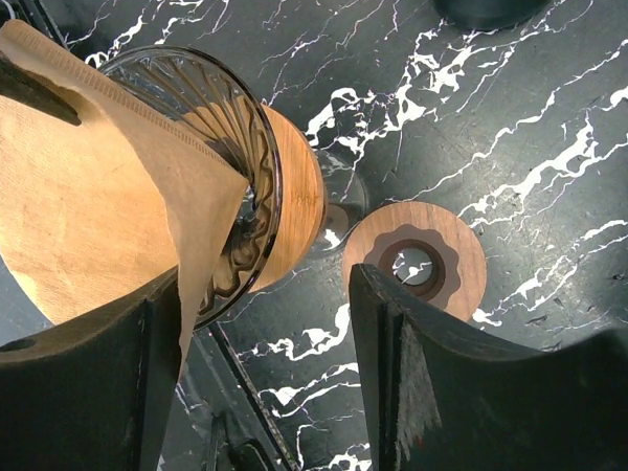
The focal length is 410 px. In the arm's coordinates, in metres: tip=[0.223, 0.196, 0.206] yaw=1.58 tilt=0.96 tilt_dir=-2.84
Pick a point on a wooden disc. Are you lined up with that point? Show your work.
Wooden disc: pixel (396, 227)
Going straight down, the gripper lands at: (271, 270)
Error right in the picture ≈ 0.025 m
Error up in the picture ≈ 0.017 m
Picture right, in the arm's axes = (cos(yaw), sin(yaw)) = (cos(1.58), sin(1.58)) = (-0.009, 1.000)
Picture up, in the arm's axes = (-sin(yaw), cos(yaw)) = (-1.000, -0.009)
Move = error right × picture right + error up × picture up = 0.025 × (-0.009, 1.000) + 0.017 × (-1.000, -0.009) = (-0.017, 0.025) m
Goal = tip + move = (0.223, 0.196) + (-0.017, 0.025) = (0.206, 0.221) m
Length of the move = √((-0.017)² + 0.025²) = 0.030 m
Lined up (within 0.02 m)? 0.030 ≥ 0.02, so no
